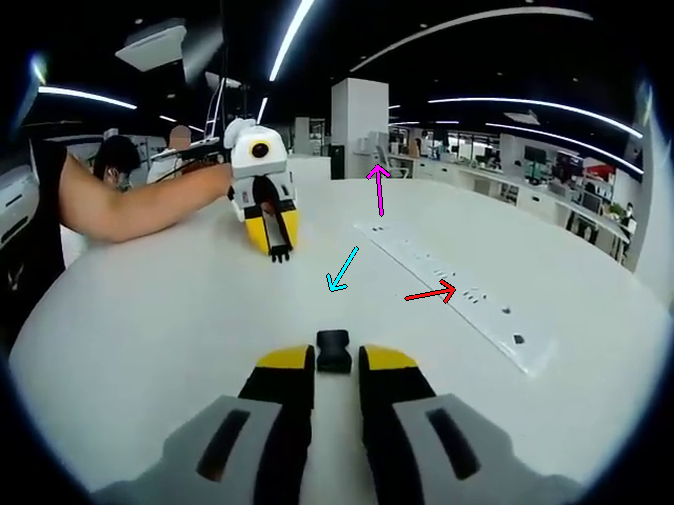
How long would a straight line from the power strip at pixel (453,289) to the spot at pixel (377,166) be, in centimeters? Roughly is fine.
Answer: 382 centimeters
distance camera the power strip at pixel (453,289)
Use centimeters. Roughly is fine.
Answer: 18 centimeters
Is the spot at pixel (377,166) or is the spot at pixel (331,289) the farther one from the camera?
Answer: the spot at pixel (377,166)
